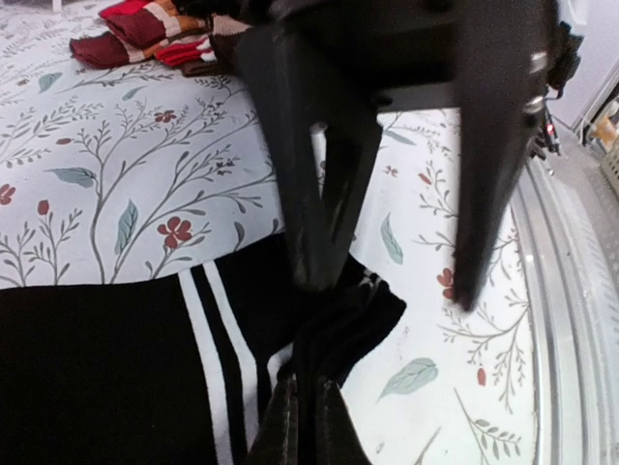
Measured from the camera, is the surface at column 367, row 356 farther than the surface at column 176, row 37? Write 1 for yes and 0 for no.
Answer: 0
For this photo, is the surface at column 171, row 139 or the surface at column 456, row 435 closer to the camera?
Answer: The surface at column 456, row 435 is the nearer one.
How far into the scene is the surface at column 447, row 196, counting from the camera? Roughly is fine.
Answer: Its depth is about 8 inches.
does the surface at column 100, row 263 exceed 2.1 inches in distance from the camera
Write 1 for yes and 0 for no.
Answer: 1
